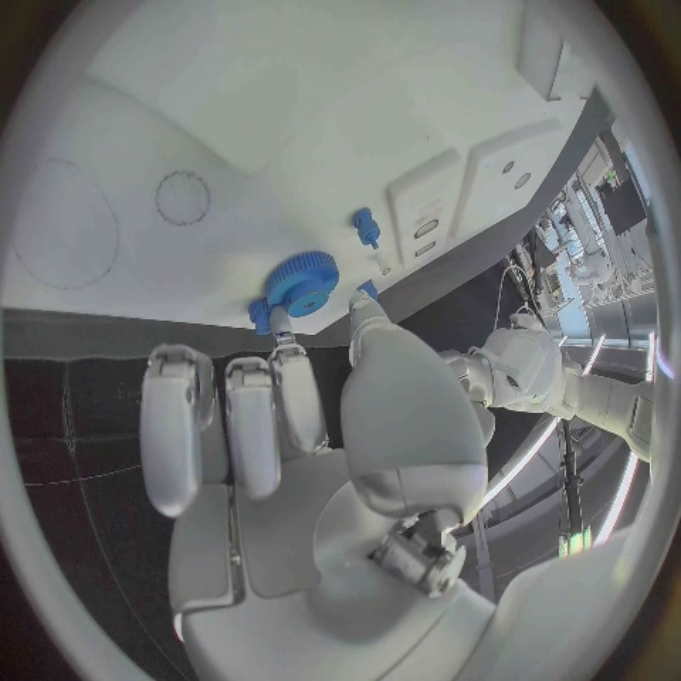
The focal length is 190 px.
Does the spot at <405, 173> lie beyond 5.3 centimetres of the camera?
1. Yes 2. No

1

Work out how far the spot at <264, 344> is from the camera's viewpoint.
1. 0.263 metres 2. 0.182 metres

1

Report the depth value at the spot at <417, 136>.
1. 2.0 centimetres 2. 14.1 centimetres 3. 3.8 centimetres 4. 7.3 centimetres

4

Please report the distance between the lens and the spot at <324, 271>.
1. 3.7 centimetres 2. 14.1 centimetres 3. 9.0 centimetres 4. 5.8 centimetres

2

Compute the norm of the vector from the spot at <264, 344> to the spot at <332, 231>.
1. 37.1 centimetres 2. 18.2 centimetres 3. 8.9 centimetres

2

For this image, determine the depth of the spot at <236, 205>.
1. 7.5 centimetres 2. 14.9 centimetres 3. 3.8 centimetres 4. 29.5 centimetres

1

